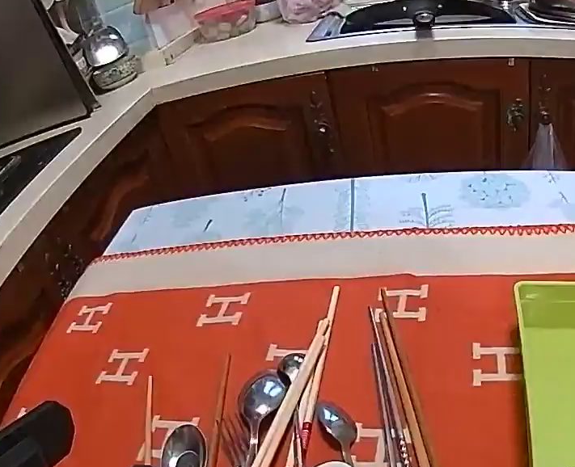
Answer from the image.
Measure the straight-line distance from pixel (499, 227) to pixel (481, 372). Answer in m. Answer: 0.197
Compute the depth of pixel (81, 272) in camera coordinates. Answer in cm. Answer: 74.4
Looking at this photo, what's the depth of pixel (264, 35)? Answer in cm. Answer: 111.4
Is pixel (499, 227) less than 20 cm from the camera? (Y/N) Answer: N
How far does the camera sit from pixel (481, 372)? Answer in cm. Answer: 35.3
